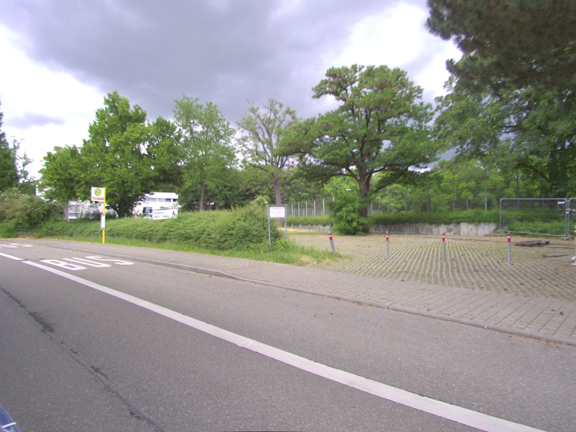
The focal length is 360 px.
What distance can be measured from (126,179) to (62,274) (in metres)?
17.5

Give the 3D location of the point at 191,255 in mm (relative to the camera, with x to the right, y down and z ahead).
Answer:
(-3856, 1519, 14109)

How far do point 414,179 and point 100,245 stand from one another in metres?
20.5

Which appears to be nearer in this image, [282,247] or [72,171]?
[282,247]

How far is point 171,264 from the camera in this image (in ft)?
37.7

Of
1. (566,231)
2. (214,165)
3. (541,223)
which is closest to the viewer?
(566,231)

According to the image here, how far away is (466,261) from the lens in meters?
11.6

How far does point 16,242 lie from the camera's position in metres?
24.9

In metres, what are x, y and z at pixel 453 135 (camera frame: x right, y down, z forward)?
(10.52, -5.00, 23.63)

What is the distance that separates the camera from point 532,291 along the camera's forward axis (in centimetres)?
721

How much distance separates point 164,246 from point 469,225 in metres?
18.3

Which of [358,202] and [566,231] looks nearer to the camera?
[566,231]

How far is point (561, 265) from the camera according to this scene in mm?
10018

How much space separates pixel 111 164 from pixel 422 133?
75.4 feet

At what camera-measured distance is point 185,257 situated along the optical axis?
43.2 feet

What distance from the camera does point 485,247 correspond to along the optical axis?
15337 mm

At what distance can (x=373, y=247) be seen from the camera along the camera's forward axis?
16.9 meters

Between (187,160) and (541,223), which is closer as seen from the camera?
(541,223)

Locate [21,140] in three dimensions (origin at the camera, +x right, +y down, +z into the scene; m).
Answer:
(-56.28, -15.42, 72.33)

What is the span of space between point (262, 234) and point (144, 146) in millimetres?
20451

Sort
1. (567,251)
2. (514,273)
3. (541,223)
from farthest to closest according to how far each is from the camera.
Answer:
(541,223)
(567,251)
(514,273)

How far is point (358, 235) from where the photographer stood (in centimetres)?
2695

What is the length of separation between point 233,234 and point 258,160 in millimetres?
27555
